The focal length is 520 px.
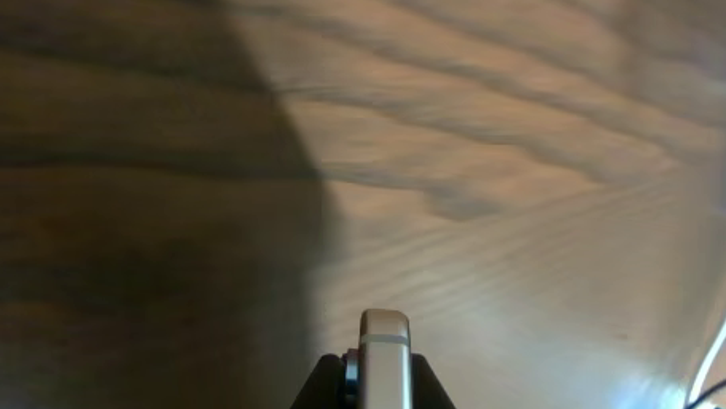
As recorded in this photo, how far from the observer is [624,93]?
19.4 cm

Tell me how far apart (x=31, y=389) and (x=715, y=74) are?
32.0 centimetres

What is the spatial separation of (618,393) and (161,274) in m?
0.331

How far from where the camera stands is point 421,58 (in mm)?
112

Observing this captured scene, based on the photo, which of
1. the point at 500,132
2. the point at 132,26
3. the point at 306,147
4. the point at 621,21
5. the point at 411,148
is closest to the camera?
the point at 132,26

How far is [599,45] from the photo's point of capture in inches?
6.60

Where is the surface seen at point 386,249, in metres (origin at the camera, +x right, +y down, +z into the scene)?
(0.006, 0.011, 0.124)

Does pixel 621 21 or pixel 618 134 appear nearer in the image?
pixel 621 21

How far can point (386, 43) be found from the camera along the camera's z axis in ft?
0.341

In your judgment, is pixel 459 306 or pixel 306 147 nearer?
pixel 306 147

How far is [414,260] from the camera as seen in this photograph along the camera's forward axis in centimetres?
13.3

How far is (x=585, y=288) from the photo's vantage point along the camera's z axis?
0.227 meters

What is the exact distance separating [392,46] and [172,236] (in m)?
0.056

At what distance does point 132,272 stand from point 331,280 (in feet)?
0.143

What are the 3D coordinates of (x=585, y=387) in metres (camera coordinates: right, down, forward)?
(0.119, 0.098, 0.272)

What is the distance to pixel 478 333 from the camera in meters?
0.169

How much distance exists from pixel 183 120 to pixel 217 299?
3.4 cm

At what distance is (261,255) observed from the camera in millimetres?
99

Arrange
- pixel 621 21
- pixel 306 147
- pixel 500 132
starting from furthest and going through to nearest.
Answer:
pixel 621 21 > pixel 500 132 > pixel 306 147

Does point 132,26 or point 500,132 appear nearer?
point 132,26

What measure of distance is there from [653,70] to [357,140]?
161 millimetres

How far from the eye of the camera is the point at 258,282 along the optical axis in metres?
0.100

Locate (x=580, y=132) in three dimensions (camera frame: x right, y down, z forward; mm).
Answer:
(75, -25, 177)
